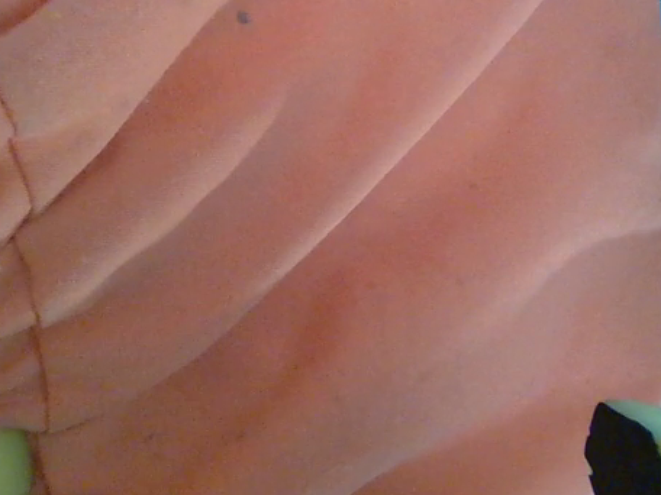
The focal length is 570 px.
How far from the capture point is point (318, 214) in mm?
110

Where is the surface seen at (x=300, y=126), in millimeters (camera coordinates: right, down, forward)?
(-6, -23, 109)

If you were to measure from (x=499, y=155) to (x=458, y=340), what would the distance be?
0.050 meters

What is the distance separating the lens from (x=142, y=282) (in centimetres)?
9.3

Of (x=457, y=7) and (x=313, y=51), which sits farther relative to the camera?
(x=457, y=7)

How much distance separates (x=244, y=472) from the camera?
0.102 metres

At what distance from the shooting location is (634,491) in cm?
8.6

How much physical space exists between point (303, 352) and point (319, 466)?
0.022m

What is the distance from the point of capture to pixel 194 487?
98 mm

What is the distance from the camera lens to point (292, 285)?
0.372 ft

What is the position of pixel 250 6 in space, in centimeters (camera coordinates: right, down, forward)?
(-1.5, -4.6, 10.5)

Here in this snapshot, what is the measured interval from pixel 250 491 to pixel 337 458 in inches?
0.76

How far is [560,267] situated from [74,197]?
0.420 ft

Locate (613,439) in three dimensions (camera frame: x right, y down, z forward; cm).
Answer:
(4.3, 2.9, 9.0)

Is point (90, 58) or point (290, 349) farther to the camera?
point (290, 349)

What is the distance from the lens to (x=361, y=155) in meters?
0.116

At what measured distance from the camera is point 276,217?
105 millimetres

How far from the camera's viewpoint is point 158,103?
0.314 feet

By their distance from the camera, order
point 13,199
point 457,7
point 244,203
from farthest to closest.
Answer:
point 457,7, point 244,203, point 13,199

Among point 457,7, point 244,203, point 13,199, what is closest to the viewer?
point 13,199

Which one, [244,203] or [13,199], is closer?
[13,199]

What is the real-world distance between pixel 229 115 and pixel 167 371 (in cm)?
4.6

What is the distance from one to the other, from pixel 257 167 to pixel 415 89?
4.3 centimetres
